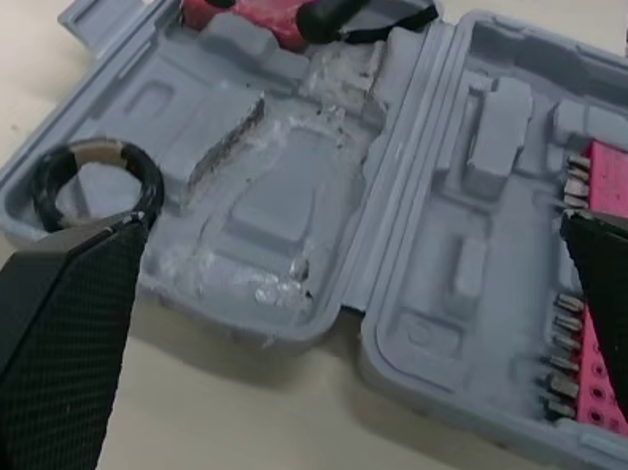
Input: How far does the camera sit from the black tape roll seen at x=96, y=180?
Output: 215 millimetres.
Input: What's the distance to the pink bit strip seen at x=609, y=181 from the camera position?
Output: 245 millimetres.
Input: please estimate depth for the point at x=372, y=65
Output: 279 millimetres.
